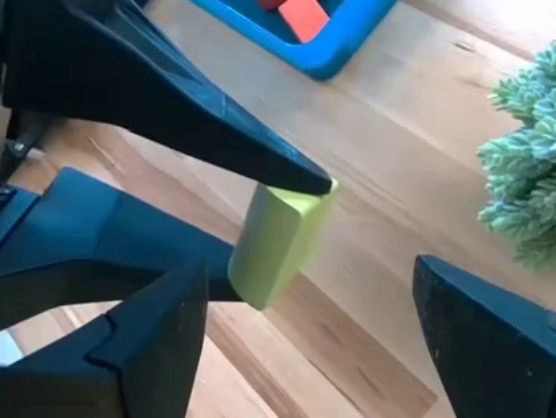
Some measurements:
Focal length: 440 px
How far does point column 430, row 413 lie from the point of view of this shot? 0.284 meters.
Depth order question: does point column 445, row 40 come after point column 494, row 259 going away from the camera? Yes.
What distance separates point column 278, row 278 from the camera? 0.111 meters.
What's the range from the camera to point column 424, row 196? 0.318 meters.
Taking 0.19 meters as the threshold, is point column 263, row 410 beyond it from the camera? Yes.
